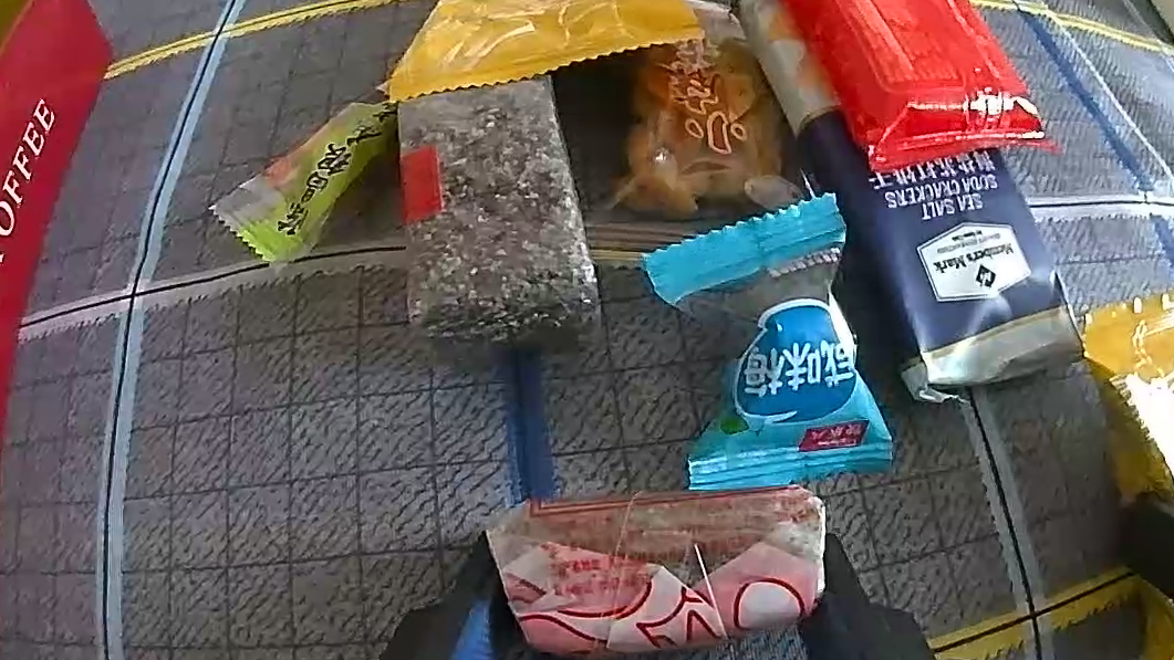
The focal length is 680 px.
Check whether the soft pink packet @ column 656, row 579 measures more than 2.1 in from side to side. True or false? False
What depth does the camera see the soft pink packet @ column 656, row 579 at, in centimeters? 9.8 cm.
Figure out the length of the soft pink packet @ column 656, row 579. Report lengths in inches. Around 1.9 in long.
